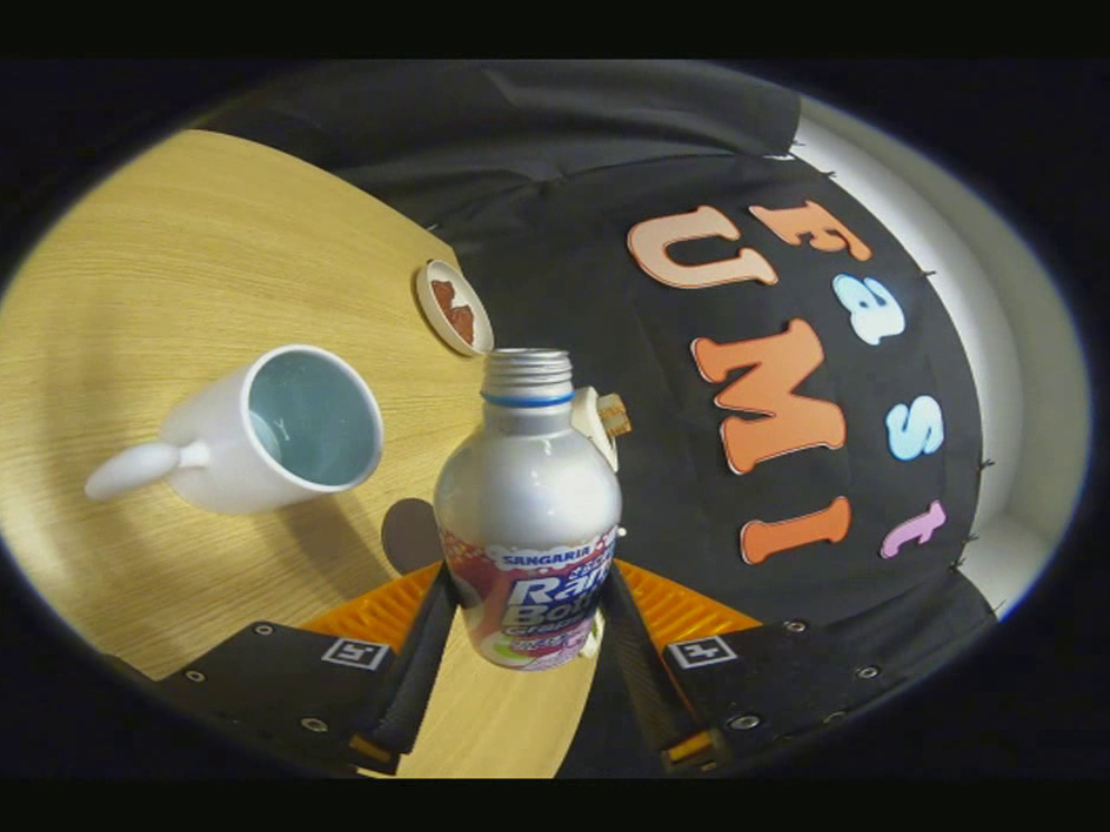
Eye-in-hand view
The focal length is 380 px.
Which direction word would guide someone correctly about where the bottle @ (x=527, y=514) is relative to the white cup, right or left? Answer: Right
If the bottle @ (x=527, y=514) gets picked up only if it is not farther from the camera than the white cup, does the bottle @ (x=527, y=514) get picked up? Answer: Yes
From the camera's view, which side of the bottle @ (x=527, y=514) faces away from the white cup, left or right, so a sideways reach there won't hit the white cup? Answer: Right
